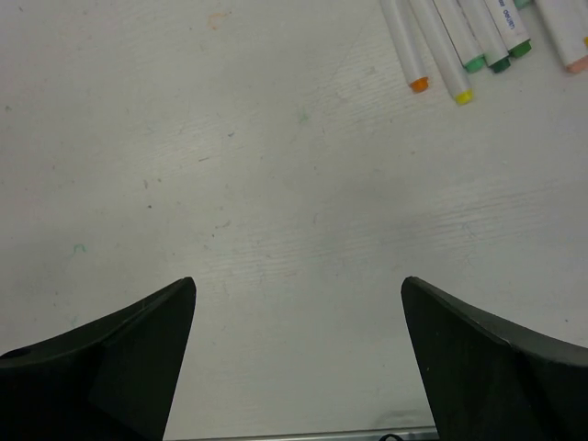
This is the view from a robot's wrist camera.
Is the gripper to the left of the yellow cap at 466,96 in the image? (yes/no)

Yes

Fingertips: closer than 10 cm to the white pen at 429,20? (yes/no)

No

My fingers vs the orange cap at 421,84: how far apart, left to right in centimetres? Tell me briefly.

Close to 8.5 cm right.

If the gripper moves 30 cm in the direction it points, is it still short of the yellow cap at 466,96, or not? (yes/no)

No

